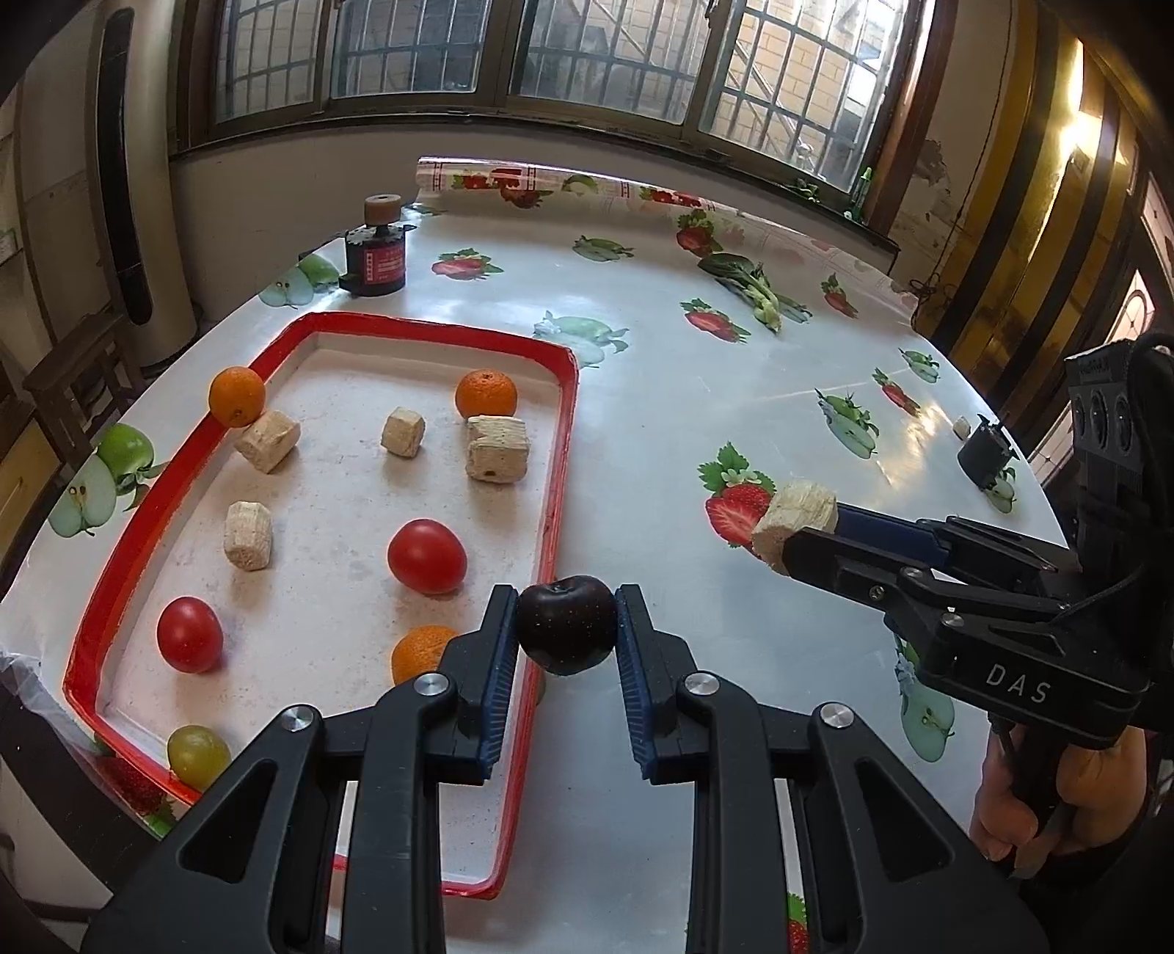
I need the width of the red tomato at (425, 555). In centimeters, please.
It's about 3.4cm across.
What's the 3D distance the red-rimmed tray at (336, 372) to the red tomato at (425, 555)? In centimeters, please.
Straight line: 18.2cm.
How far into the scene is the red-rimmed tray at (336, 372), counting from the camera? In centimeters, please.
28.3cm, roughly.
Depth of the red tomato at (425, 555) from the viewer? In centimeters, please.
I'd estimate 17.8cm.
